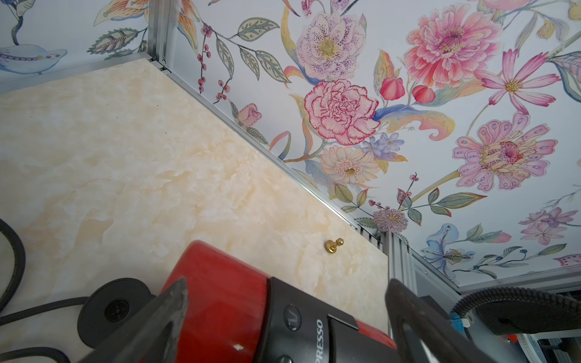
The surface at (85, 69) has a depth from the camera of 37 cm.
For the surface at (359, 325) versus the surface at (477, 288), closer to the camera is the surface at (359, 325).
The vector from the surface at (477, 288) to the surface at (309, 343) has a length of 72 cm.
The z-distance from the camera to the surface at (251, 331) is 11 cm.
